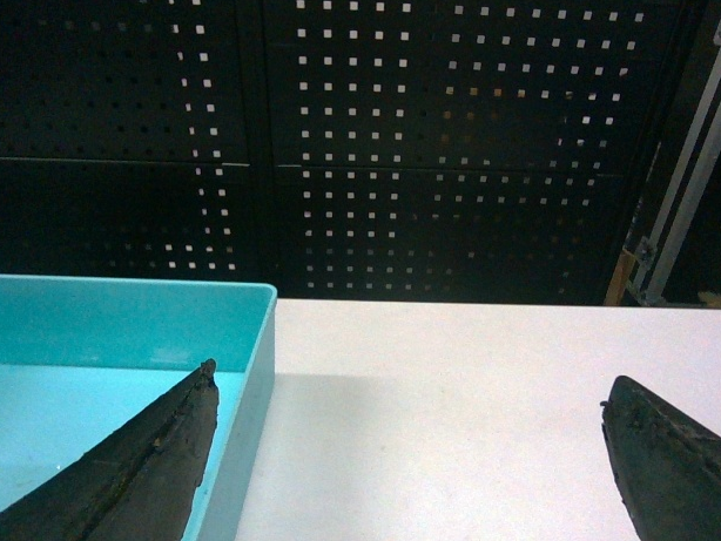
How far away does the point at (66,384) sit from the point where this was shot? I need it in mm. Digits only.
440
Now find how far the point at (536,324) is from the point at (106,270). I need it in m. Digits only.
0.766
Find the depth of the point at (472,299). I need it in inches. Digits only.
36.0
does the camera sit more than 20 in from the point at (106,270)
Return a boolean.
True
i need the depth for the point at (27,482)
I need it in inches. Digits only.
14.0
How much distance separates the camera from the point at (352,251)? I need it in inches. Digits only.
33.9
